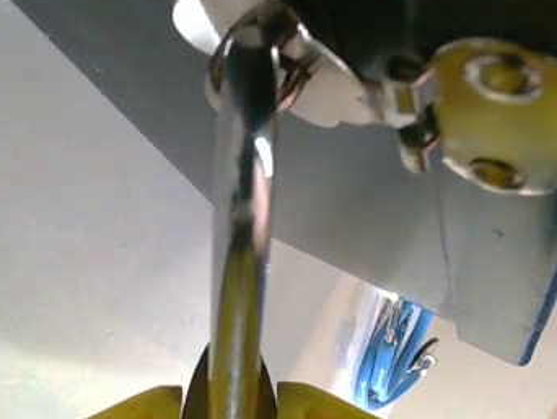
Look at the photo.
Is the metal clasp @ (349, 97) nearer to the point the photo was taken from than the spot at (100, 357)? Yes.
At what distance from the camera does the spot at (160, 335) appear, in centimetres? It's 18 cm away.
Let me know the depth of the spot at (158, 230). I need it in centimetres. I'd say 16 cm.
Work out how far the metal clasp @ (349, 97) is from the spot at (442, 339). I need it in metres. Estimated: 0.64 m.
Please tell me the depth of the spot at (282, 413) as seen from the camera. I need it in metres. Maybe 0.08 m.
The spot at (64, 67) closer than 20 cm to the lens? Yes.
